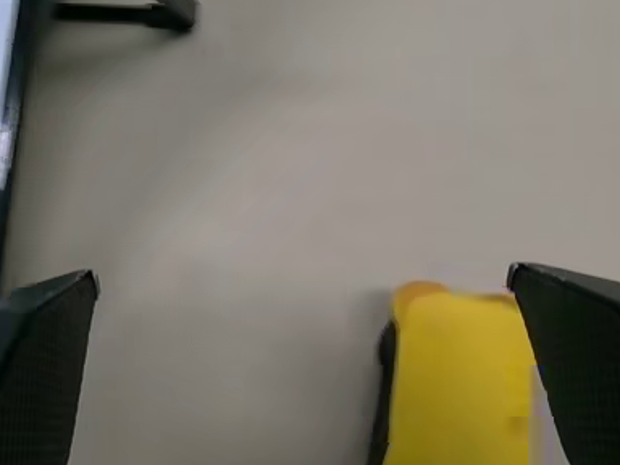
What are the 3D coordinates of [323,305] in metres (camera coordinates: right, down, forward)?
(0.003, 0.021, 0.180)

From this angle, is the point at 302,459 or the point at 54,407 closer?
the point at 54,407

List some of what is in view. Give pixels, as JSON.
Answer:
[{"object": "eraser", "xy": [456, 446]}]

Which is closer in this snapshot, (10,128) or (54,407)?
(54,407)

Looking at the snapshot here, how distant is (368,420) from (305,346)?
0.083ft

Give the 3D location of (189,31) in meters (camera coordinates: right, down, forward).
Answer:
(-0.041, -0.069, 0.215)

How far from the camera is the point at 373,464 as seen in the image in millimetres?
156

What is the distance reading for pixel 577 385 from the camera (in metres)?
0.09

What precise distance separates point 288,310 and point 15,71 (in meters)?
0.10

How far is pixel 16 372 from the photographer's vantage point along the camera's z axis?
6.7 centimetres

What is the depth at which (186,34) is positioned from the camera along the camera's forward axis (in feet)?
0.70

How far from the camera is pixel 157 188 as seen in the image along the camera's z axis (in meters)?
0.19

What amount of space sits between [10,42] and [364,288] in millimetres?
115

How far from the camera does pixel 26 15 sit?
15.5 centimetres

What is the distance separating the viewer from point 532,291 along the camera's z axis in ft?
0.34

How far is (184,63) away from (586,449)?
6.67 inches

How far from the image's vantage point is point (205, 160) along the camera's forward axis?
19.6 cm
